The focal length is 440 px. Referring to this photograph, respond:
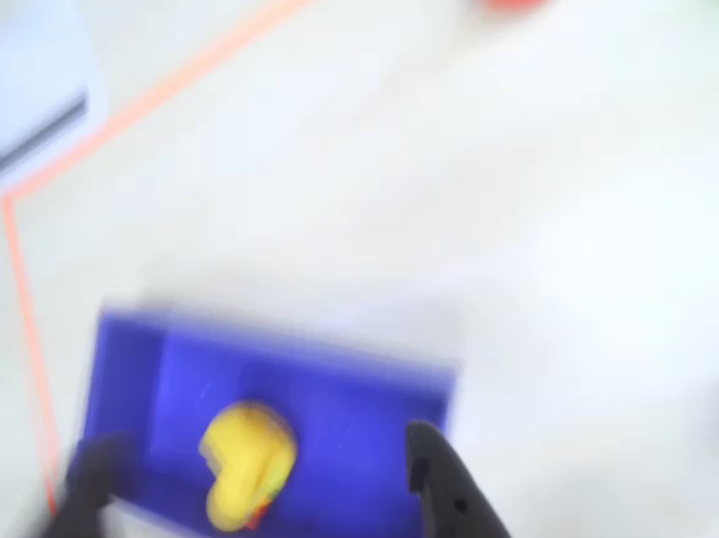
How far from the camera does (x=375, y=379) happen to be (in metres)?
0.251

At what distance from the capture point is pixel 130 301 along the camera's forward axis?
31.1 centimetres

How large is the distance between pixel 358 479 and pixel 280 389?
0.231ft

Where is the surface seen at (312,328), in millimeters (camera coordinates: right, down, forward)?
(-29, 37, 267)

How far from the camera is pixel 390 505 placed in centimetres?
23.3

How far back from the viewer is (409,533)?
227 millimetres

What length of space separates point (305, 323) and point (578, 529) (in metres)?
0.174

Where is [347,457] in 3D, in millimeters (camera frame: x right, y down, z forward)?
(-7, 109, 246)

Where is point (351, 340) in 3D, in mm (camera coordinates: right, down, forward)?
(-5, 43, 259)

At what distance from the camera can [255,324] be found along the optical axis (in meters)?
0.278

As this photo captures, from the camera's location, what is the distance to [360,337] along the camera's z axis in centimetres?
25.7

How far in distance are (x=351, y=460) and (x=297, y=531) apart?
50 mm

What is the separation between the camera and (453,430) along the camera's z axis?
0.762 ft

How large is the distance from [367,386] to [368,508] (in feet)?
0.219

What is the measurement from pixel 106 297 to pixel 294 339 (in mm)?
161

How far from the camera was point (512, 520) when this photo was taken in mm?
214

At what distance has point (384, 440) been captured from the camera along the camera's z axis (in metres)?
0.243
